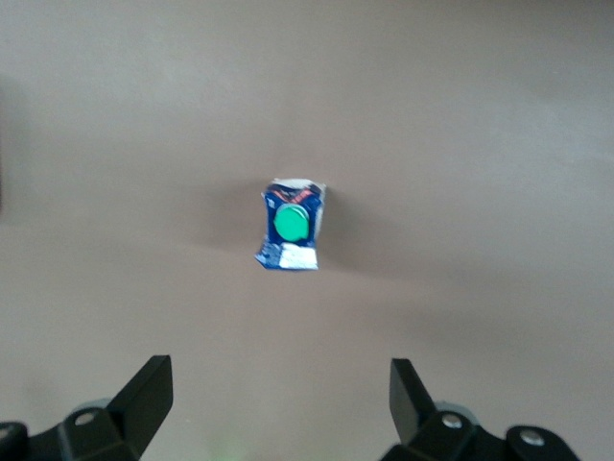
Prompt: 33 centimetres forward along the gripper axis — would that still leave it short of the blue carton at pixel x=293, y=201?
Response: Nope.

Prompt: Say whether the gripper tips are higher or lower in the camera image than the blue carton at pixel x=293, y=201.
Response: Lower.

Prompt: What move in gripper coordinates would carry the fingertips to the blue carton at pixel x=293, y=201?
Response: 0.3 centimetres to the left, then 6.6 centimetres up, then 21.6 centimetres forward.

